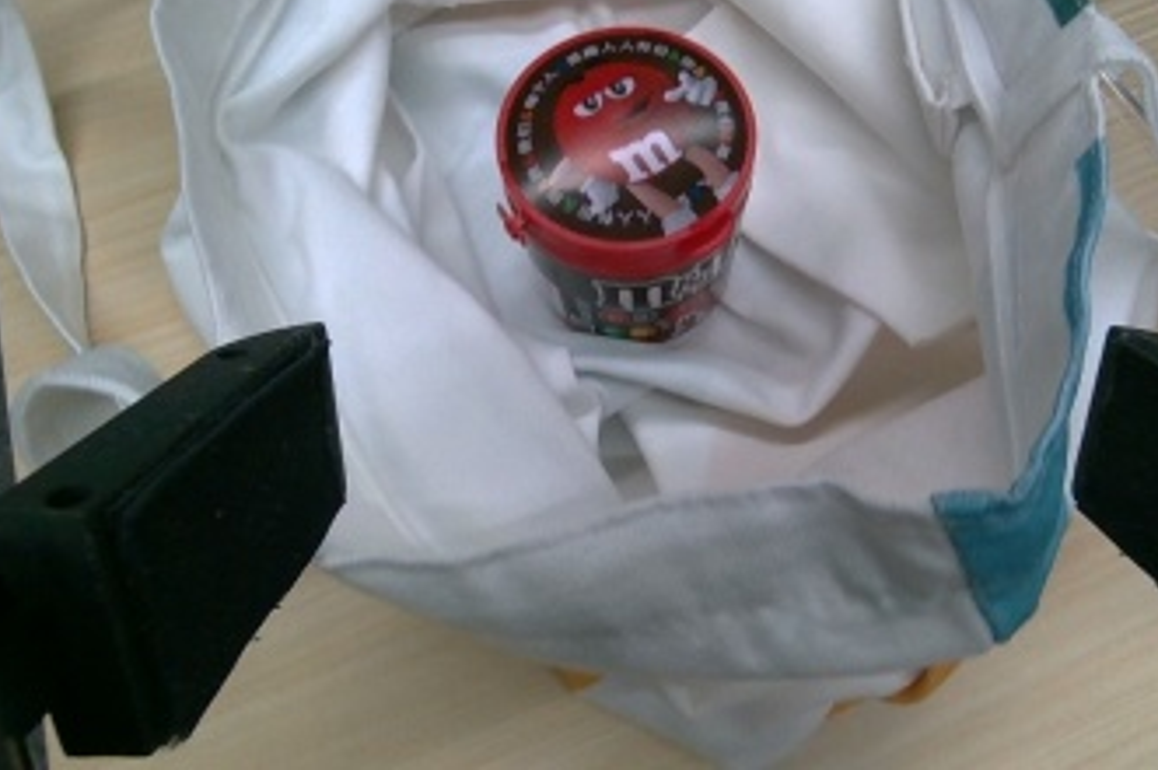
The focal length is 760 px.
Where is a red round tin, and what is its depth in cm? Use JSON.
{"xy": [624, 134], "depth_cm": 18.2}
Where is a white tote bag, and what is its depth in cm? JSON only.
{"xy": [732, 516], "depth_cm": 13.0}
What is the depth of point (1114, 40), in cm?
15.7
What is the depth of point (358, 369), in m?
0.180
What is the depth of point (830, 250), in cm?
23.5
